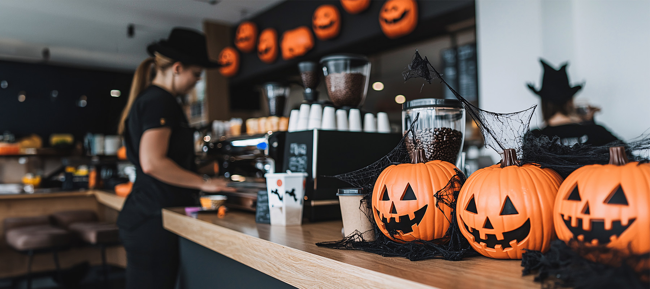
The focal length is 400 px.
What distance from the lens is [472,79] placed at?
3.45 metres

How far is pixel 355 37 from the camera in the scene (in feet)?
11.4

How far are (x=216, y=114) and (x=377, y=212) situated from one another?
449 cm

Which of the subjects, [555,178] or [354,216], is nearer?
[555,178]

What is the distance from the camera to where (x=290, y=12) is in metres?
4.19

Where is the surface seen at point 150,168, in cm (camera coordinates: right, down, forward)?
(-75, 10, 174)

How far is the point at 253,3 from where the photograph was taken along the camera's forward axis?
14.1 ft

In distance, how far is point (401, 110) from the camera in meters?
1.12

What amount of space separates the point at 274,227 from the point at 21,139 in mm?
6363

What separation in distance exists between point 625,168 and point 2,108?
730 centimetres

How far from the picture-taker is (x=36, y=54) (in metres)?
4.36

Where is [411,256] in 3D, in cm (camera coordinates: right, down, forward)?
(16, 21, 76)

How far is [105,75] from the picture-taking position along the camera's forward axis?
21.6 ft

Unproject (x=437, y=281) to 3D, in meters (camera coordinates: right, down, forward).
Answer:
(0.17, 0.20, 0.60)

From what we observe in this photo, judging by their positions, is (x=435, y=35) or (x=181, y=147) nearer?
(x=181, y=147)

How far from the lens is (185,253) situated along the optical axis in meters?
1.74

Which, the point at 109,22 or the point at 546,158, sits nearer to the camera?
the point at 546,158

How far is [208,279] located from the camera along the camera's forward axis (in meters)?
1.54

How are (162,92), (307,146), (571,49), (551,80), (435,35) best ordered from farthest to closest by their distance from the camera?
(435,35) > (571,49) > (551,80) > (162,92) > (307,146)

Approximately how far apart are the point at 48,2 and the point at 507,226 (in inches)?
93.5

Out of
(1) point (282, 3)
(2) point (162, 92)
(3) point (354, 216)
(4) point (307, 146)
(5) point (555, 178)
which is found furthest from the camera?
(1) point (282, 3)

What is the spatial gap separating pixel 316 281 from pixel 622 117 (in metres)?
2.47

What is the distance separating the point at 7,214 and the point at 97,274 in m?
1.08
